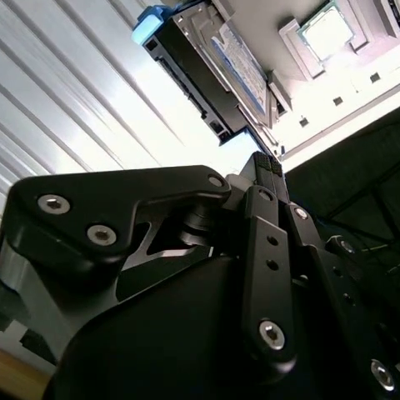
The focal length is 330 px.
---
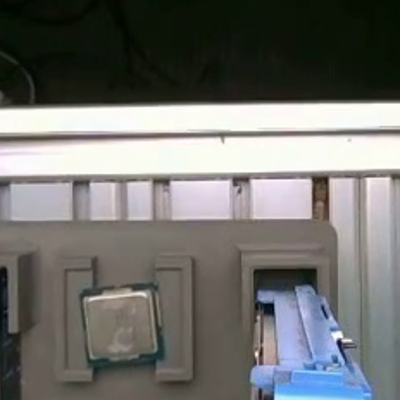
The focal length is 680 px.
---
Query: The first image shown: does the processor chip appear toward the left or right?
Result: Right.
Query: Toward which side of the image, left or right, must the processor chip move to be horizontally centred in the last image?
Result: Right.
